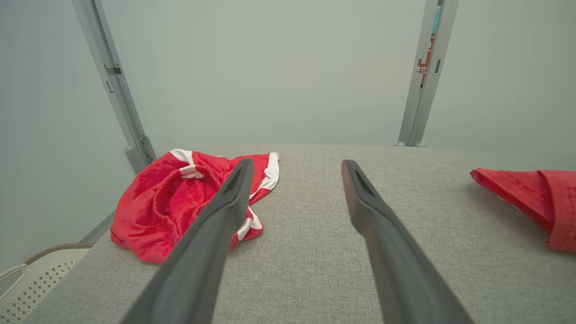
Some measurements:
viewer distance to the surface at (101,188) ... 0.651 metres
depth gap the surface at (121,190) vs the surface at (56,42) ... 0.220 metres
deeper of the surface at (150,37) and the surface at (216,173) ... The surface at (150,37)
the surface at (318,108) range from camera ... 0.711 metres
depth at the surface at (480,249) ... 0.216 metres
